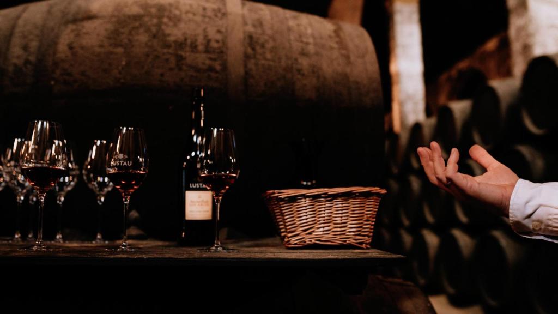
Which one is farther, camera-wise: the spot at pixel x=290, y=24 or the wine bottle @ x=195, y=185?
spot at pixel x=290, y=24
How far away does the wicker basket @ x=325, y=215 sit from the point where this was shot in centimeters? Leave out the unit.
128
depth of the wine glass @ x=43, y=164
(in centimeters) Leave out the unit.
125
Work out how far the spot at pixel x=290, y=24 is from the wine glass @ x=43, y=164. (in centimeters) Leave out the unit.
87
